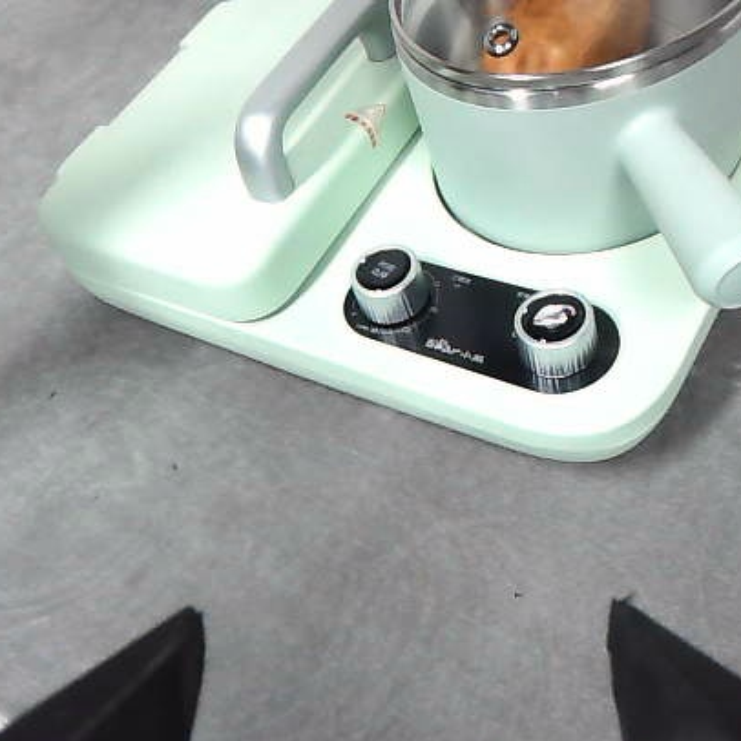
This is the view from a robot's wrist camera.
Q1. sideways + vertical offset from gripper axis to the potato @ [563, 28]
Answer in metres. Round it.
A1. 0.07 metres right / 0.11 metres up

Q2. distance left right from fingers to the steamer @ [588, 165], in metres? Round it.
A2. 0.07 metres right

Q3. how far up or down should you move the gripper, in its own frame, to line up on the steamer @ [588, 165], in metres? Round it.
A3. 0.05 metres up

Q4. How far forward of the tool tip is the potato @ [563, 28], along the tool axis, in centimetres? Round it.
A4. 27 centimetres

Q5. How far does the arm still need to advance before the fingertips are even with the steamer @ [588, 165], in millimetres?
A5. 242 millimetres

